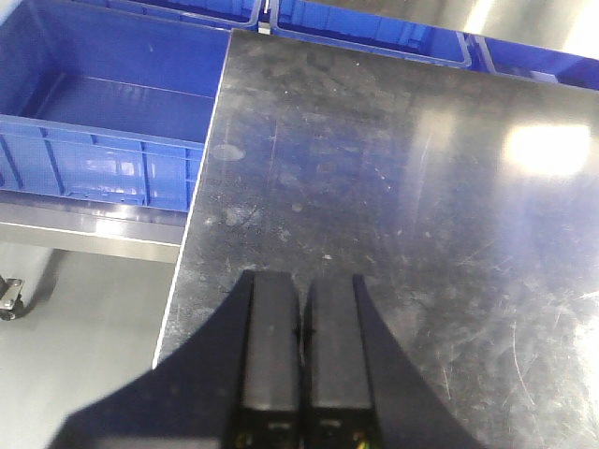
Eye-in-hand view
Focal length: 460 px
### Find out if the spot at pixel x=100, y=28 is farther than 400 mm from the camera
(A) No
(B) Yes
B

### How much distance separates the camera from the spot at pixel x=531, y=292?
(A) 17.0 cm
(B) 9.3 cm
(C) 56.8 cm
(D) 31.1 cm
D

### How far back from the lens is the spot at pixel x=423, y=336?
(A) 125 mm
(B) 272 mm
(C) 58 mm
B

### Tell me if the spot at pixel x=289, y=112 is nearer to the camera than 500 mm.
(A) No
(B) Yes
B

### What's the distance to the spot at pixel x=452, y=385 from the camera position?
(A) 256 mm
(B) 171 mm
A

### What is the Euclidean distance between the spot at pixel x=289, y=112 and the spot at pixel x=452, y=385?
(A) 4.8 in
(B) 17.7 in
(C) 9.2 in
C

